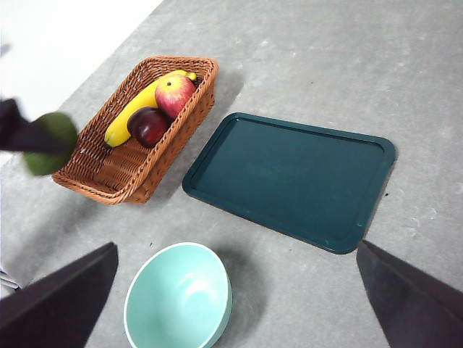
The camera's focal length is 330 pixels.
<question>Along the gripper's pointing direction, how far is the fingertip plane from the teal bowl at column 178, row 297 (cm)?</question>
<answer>20.6</answer>
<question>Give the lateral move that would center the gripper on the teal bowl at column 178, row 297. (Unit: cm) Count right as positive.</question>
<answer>-7.1</answer>
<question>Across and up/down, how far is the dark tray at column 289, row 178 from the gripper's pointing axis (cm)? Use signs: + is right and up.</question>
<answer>[7.0, -9.3]</answer>
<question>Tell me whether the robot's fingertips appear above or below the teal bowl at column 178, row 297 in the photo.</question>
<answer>above</answer>
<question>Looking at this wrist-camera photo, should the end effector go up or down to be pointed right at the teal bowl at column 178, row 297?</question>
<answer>down</answer>
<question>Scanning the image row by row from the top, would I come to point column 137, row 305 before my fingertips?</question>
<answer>no</answer>
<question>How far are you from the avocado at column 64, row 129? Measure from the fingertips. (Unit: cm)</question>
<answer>35.4</answer>
